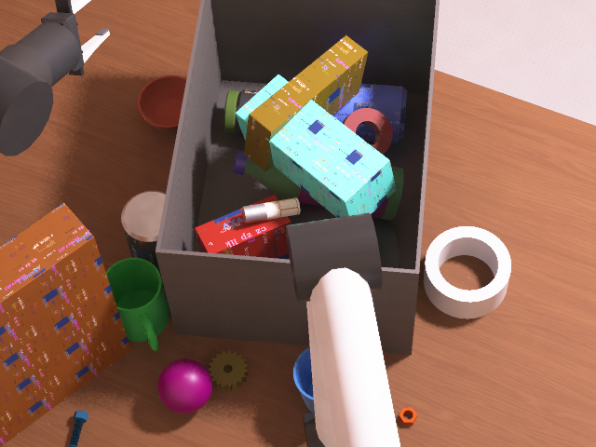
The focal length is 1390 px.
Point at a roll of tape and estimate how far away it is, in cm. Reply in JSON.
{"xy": [474, 247], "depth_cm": 179.5}
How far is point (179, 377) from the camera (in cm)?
167.2
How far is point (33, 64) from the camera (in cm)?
147.0
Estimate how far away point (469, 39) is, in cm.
288.7
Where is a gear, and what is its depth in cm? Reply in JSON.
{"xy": [228, 377], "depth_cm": 172.7}
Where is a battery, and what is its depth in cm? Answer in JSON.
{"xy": [270, 210], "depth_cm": 170.7}
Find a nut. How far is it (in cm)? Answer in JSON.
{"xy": [406, 421], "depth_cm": 169.5}
